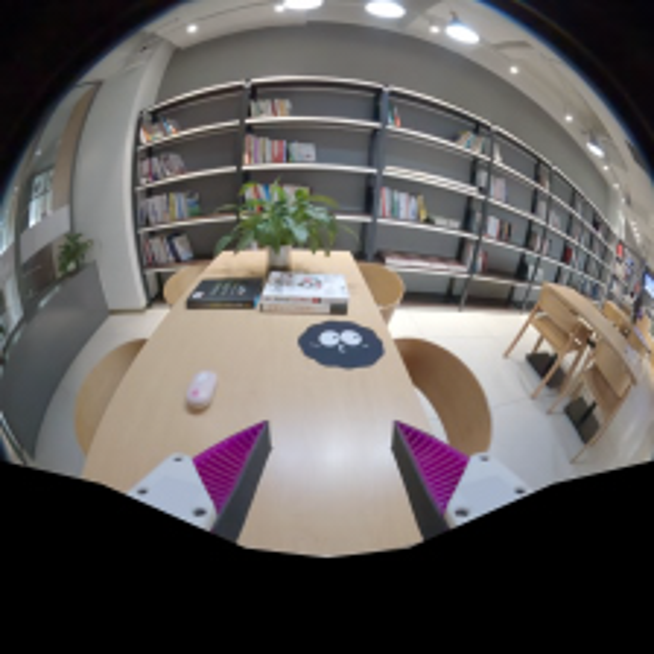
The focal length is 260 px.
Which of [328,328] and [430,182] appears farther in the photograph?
[430,182]

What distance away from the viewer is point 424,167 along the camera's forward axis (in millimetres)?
1952

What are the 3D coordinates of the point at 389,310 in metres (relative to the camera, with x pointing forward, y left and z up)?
(0.963, -0.239, 0.059)

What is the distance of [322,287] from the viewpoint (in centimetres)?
82.3

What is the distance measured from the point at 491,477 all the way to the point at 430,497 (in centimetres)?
2.9

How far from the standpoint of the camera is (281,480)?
0.350m

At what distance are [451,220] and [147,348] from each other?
2480 mm

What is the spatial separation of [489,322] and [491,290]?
692mm

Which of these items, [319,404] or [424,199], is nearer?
[319,404]

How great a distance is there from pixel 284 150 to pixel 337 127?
0.509 m

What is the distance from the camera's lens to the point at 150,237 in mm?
2011

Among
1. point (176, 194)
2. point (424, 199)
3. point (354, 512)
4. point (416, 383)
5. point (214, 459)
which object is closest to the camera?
point (214, 459)

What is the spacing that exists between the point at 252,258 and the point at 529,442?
2021 mm

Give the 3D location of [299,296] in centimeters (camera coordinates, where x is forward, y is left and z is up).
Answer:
(76.3, 8.5, 9.0)

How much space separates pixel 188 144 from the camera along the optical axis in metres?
1.649

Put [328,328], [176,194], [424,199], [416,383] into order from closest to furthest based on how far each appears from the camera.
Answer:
[328,328] → [416,383] → [176,194] → [424,199]

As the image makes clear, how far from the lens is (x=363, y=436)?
1.422ft

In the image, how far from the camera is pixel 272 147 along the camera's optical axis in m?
1.676

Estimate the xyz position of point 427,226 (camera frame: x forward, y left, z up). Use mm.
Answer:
(2034, -893, 891)

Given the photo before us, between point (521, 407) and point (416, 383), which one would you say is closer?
point (416, 383)

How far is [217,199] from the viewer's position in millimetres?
2035

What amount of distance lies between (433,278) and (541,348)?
60.61 inches

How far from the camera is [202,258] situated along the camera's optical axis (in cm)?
219.3
